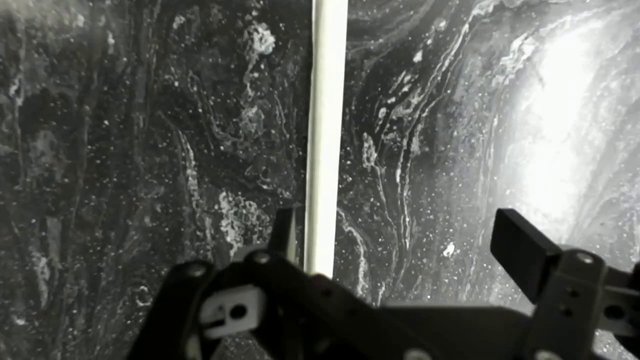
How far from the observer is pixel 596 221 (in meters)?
0.21

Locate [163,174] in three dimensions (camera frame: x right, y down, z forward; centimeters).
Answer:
(-9.4, -0.4, 21.6)

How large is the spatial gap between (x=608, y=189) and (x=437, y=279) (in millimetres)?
107

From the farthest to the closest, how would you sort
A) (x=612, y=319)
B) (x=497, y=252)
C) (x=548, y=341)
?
(x=497, y=252), (x=612, y=319), (x=548, y=341)

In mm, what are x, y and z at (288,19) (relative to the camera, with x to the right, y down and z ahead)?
(-18, -82, 186)

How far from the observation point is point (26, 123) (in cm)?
21.1

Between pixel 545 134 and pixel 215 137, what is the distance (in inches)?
7.09

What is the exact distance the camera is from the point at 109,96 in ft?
0.67

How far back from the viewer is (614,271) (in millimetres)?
117

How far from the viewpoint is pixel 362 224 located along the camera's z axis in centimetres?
21.9

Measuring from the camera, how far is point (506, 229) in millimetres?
147

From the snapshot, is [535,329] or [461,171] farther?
[461,171]

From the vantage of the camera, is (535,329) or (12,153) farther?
(12,153)

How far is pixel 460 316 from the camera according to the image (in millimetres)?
92

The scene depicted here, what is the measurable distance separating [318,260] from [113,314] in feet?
0.48

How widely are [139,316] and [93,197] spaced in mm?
87

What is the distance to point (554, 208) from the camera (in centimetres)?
21.0
